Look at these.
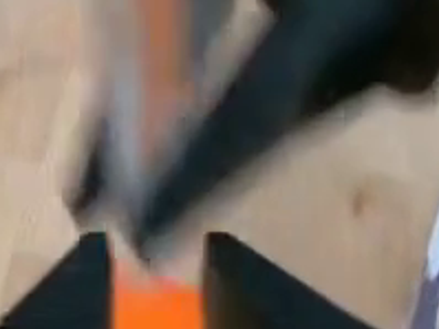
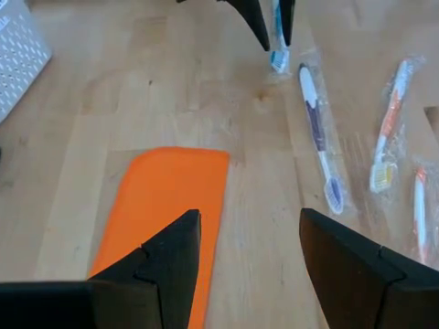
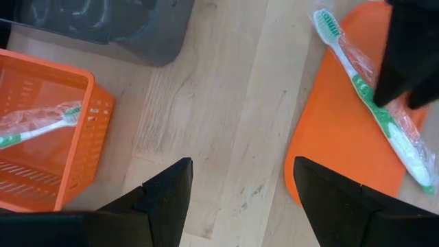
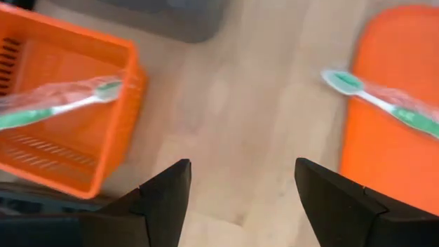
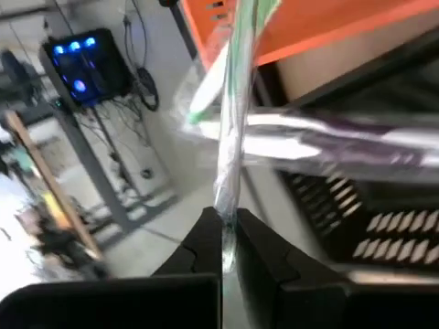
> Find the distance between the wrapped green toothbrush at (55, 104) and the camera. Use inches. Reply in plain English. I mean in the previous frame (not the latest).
The depth is 7.2 inches.
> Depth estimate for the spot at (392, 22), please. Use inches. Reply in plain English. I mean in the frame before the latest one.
Depth: 7.4 inches.
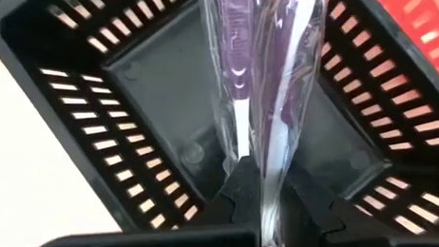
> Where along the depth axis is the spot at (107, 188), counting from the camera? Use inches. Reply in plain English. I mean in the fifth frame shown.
Estimated at 99.3 inches.
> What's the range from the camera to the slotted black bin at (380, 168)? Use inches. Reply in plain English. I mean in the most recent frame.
5.7 inches from the camera.
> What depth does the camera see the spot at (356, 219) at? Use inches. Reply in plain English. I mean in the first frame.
Looks like 14.6 inches.
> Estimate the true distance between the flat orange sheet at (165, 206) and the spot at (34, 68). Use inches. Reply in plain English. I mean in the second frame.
Close to 9.6 inches.
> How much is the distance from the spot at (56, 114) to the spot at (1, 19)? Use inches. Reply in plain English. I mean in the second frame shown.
About 4.0 inches.
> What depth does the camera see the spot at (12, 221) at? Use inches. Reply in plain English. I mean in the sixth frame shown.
Depth: 6.1 inches.
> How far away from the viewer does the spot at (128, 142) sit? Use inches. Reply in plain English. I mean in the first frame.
Its depth is about 4.6 inches.
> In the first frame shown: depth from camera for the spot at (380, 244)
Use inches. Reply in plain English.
The spot at (380, 244) sits about 14.4 inches away.
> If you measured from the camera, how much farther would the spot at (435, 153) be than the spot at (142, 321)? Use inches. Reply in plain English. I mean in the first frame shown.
The gap is 2.7 inches.
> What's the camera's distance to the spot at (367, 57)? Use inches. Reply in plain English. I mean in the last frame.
About 4.5 inches from the camera.
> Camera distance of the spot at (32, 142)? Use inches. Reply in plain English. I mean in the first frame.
Around 14.5 inches.
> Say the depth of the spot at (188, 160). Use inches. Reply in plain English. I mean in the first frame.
Somewhere near 4.7 inches.
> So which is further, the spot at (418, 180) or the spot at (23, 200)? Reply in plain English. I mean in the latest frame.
The spot at (23, 200) sits farther back.
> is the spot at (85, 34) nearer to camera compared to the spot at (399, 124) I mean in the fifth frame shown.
nope
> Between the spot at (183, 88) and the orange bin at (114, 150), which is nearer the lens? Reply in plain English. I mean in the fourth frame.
The closer one is the orange bin at (114, 150).
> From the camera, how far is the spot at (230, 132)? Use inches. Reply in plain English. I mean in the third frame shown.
Approximately 8.1 inches.
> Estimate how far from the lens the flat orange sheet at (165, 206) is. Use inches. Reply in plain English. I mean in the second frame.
10.6 inches from the camera.
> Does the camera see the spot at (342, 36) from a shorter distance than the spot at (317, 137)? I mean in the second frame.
nope
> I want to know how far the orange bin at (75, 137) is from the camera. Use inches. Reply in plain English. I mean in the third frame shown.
6.2 inches.
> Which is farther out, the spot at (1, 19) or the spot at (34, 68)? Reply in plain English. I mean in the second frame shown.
The spot at (34, 68), I'd say.
